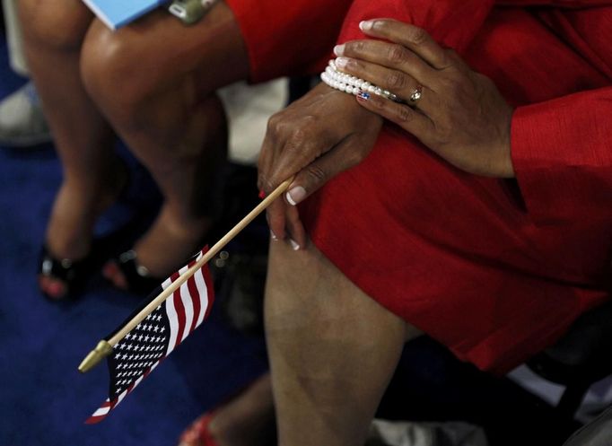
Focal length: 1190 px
Input: What's the camera depth reading for the pearl bracelet (millimetres)? Roughly is fine.
Output: 1026 mm.
Input: Which has the larger distance to the camera, the small american flag or the surface at 333,1?
Output: The surface at 333,1.
Input: What is the depth value of the wooden flag stick (millimetres)? Roughly is fine.
Output: 961 mm.
Input: Give the depth of the surface at 173,336 relative to the camera. (in millimetres) Roughly is fine.
Output: 1005 mm.
